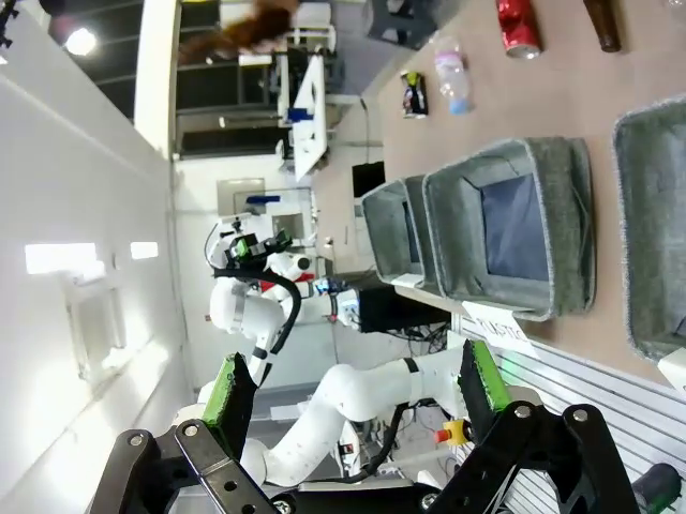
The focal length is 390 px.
i need the depth for pixel <513, 323> -> 19.4 inches
Pixel <325, 387> is how far from the camera? -> 36.2 inches
From where this photo was taken, how far away is pixel <592, 27>? -> 13.7 inches
I need to know which is nearer the camera, pixel <576, 419> or pixel <626, 361>. -> pixel <576, 419>
Is pixel <130, 258> more remote from the camera than pixel <198, 117>? Reply YES or NO. -> NO
